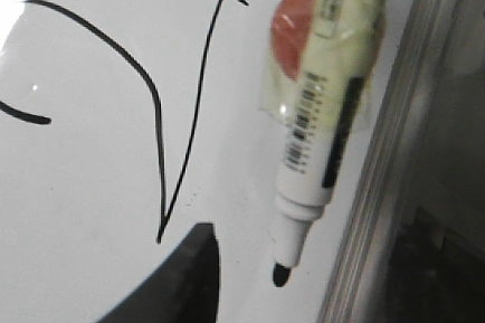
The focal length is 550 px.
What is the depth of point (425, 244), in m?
0.10
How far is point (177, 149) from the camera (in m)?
0.21
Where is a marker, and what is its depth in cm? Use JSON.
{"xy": [340, 53], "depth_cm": 11.7}
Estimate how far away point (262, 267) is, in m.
0.20
